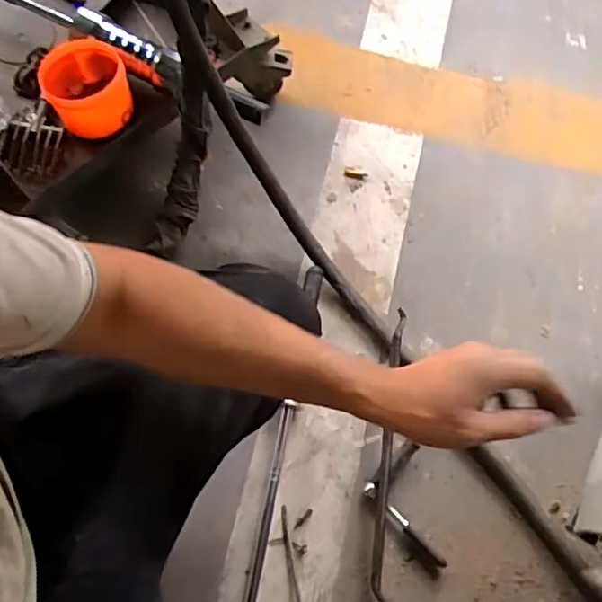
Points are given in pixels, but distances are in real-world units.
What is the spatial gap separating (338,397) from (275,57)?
2.170 feet

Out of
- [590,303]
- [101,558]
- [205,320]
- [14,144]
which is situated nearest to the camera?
[205,320]

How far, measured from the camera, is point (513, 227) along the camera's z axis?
0.99 meters

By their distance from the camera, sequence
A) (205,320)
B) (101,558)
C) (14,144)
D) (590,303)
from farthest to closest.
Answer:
(590,303) > (14,144) > (101,558) > (205,320)

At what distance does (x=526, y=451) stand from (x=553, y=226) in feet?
1.24

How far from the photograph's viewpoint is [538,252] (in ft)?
3.19

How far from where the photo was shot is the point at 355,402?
440 millimetres

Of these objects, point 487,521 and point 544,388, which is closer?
point 544,388

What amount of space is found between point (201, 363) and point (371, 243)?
570 mm

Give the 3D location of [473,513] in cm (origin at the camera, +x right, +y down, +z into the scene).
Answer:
(24.0, 29.7, 83.3)

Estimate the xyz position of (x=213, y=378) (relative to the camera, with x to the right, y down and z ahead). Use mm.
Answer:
(-66, 59, 452)

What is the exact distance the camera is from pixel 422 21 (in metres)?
1.09

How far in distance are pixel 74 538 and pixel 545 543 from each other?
63.3 centimetres

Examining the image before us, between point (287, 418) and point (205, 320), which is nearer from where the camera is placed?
point (205, 320)

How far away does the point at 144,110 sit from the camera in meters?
0.84

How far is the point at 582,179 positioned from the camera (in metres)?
1.01

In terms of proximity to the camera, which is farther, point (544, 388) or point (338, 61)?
point (338, 61)

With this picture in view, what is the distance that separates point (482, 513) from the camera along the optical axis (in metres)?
0.83

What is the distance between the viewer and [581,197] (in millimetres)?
996

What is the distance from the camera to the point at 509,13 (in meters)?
1.10

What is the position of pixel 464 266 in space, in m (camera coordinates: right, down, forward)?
(0.264, -0.056, 0.964)

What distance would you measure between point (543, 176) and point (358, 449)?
0.56m

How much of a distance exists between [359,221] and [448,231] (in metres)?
0.15
